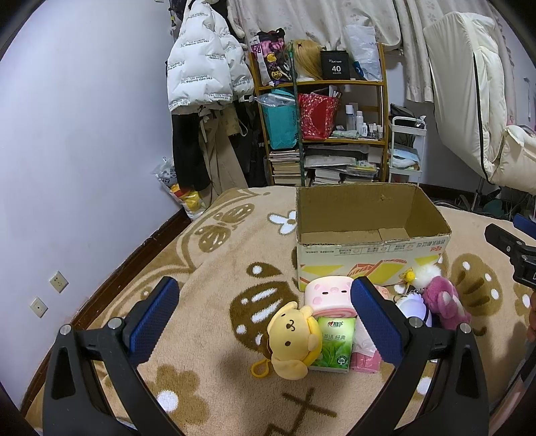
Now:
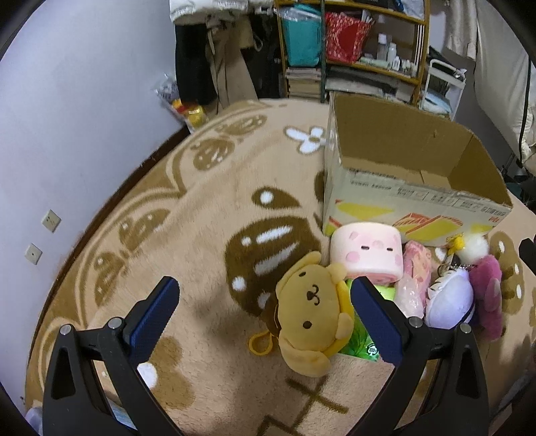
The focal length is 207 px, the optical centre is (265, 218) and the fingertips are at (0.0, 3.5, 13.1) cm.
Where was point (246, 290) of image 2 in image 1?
[246, 333]
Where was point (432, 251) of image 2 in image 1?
[390, 287]
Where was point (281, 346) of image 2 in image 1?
[273, 364]
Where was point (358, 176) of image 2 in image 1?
[310, 247]
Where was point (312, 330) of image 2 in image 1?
[291, 346]
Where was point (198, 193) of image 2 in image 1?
[205, 269]
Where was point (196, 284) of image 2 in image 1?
[209, 332]
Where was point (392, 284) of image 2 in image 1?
[352, 315]
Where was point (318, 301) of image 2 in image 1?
[294, 328]
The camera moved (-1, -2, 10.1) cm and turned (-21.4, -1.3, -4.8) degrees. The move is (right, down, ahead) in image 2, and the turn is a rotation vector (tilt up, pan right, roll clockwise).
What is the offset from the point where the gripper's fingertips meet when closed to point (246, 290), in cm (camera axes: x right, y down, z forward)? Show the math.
Match in image 1: (246, 333)
Lens distortion: too large to triangulate
Depth by eye ≈ 21.1 cm
Right of the camera ≈ -2.0 cm
Down from the camera ≈ 7.6 cm
From the fingertips = (right, down, depth) − fingertips = (-2.0, 7.6, 21.1) − (0.0, 3.5, 13.1) = (-2.0, 4.1, 8.0) cm
Between the fingers? no
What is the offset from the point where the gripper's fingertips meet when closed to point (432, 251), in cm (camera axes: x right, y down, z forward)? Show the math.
Match in image 1: (390, 287)
Lens distortion: too large to triangulate
Depth by eye ≈ 20.5 cm
Right of the camera ≈ 22.2 cm
Down from the camera ≈ 4.3 cm
From the fingertips = (right, down, depth) − fingertips = (22.2, 4.3, 20.5) − (0.0, 3.5, 13.1) = (22.2, 0.8, 7.4) cm
Between the fingers? no
